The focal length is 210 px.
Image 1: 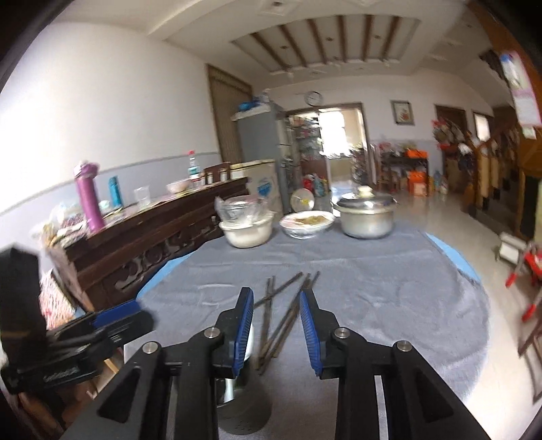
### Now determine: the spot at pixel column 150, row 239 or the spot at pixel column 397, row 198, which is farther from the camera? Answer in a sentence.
The spot at pixel column 397, row 198 is the more distant one.

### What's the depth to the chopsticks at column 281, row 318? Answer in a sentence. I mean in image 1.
The depth is 1.1 ft.

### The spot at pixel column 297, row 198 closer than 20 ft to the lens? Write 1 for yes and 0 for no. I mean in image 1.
1

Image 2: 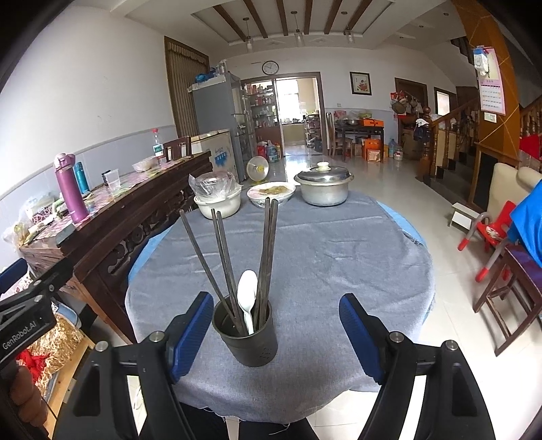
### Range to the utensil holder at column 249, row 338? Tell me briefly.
Depth: 0.7 ft.

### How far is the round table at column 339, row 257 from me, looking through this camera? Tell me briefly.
Approximately 1.6 ft.

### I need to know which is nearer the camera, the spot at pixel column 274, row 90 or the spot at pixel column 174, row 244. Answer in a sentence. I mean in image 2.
The spot at pixel column 174, row 244 is nearer the lens.

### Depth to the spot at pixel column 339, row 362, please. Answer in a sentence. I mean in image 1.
It's 0.2 ft away.

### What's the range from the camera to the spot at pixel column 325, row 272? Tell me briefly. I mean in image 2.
1.4 ft from the camera.

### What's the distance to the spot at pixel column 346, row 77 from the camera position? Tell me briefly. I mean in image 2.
Roughly 11.1 ft.

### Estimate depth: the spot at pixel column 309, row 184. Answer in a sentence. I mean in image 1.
The camera is 14.1 ft from the spot at pixel column 309, row 184.

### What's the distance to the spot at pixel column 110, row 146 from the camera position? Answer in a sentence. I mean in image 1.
The camera is 3.6 ft from the spot at pixel column 110, row 146.

